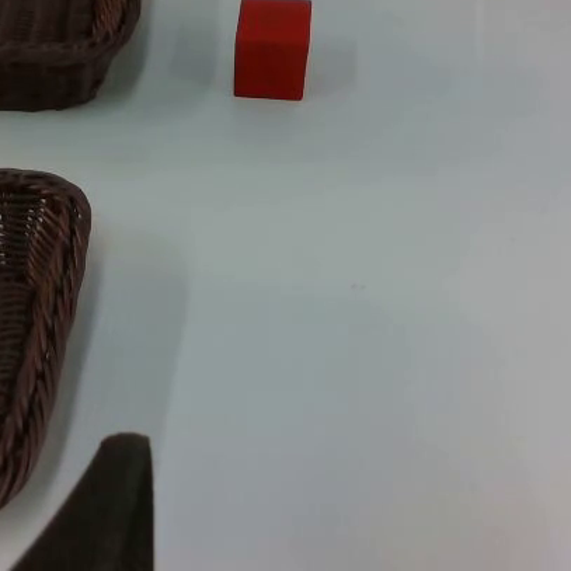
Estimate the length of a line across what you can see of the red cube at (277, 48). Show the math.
Real span ≈ 4.7 cm
Edges: (237, 46), (308, 50)
Apparent span = √((308 − 237)² + (50 − 46)²) = 71 px
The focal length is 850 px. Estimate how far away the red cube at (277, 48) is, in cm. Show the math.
Distance from the camera = focal length × real span ÷ apparent span = 850 × 4.7 ÷ 71 = 56.3 cm
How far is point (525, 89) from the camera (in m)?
0.60
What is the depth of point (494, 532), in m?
0.40
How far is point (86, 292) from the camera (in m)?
0.49
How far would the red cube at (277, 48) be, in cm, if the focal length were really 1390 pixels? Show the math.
Distance from the camera = focal length × real span ÷ apparent span = 1390 × 4.7 ÷ 71 = 92.0 cm
